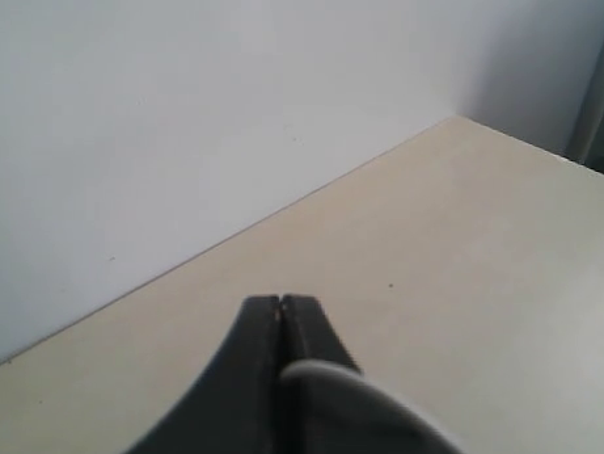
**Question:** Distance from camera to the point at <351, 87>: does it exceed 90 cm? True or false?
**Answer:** false

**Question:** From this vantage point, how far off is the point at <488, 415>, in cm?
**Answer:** 48.8

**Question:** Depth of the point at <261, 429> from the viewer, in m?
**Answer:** 0.076

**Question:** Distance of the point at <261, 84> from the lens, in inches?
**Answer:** 21.7

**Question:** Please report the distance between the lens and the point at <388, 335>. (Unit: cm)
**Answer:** 54.3

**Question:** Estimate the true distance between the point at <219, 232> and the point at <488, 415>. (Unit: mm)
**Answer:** 277

